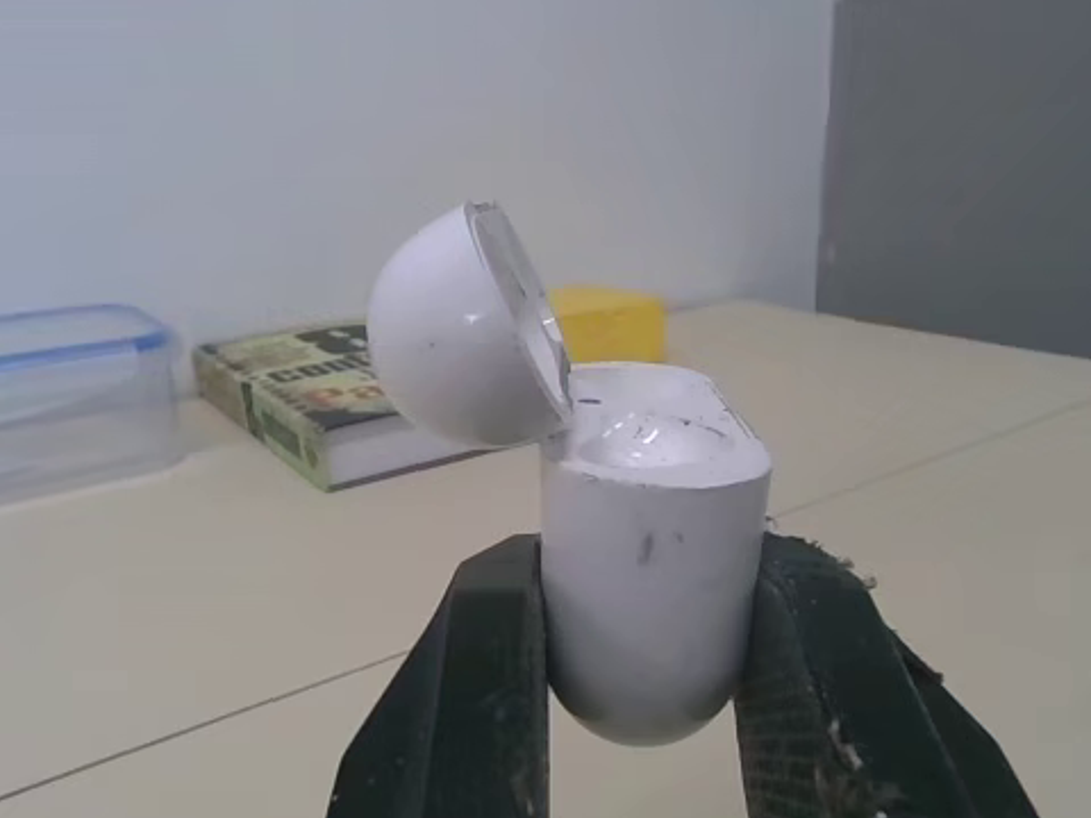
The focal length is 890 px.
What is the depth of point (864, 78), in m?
0.841
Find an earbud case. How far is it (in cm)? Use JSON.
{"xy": [655, 560], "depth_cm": 7.5}
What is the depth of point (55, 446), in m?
0.445
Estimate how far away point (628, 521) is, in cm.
7.4
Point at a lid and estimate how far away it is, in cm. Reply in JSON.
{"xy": [467, 326], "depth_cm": 7.1}
